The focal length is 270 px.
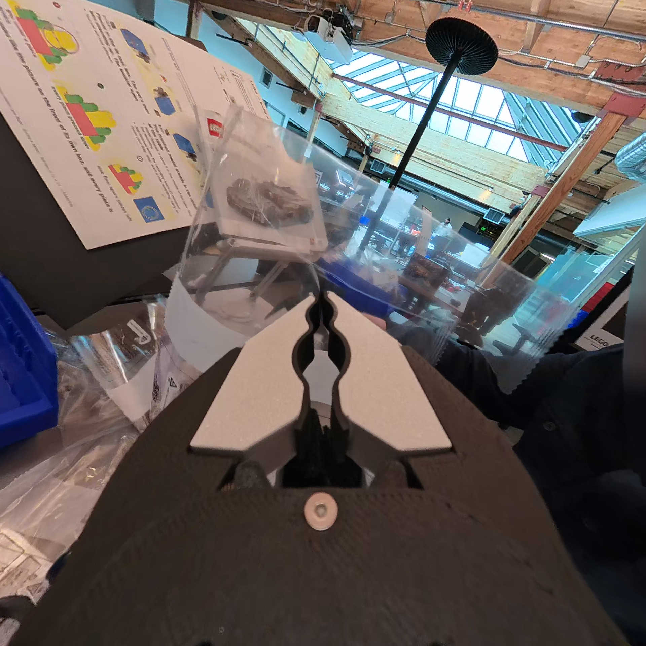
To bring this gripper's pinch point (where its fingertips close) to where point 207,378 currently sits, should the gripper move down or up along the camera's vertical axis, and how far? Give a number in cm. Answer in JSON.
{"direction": "down", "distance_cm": 3.2}

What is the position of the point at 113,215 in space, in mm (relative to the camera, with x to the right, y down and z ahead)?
(-248, -127, 320)

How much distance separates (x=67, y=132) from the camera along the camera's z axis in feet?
0.994

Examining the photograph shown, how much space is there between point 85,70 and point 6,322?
305 millimetres

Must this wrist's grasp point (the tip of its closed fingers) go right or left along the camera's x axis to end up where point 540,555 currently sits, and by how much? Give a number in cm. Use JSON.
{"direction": "right", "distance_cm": 3.8}

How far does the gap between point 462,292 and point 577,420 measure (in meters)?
0.387

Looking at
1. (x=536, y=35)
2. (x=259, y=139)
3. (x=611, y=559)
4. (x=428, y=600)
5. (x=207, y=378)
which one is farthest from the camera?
(x=536, y=35)

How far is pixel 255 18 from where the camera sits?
446.4cm

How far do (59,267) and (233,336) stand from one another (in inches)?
10.96

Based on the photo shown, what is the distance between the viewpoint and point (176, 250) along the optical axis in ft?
1.186

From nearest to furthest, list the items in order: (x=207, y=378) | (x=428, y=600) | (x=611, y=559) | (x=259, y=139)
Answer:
1. (x=428, y=600)
2. (x=207, y=378)
3. (x=259, y=139)
4. (x=611, y=559)

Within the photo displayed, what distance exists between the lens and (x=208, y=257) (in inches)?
5.82

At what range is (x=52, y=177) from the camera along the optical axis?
0.291 metres

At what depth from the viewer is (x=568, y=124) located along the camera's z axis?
173.43 inches

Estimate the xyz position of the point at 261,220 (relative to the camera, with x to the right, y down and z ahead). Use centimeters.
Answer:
(-3.5, -5.8, 15.4)

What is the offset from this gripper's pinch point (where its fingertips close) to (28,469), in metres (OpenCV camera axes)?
(-0.256, 0.143, 0.084)

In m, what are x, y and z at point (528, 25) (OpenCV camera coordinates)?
(2.179, -3.165, 2.879)

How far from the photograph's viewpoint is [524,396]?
0.454 m

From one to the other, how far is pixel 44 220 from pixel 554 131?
700.9 cm

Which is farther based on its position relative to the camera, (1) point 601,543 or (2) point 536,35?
(2) point 536,35

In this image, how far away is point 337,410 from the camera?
0.073m

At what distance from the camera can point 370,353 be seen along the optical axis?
0.092m

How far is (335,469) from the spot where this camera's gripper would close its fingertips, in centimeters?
24.8

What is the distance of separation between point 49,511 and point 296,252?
0.291 m

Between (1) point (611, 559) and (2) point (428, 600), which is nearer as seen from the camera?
(2) point (428, 600)

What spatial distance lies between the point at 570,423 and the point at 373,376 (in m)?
0.473
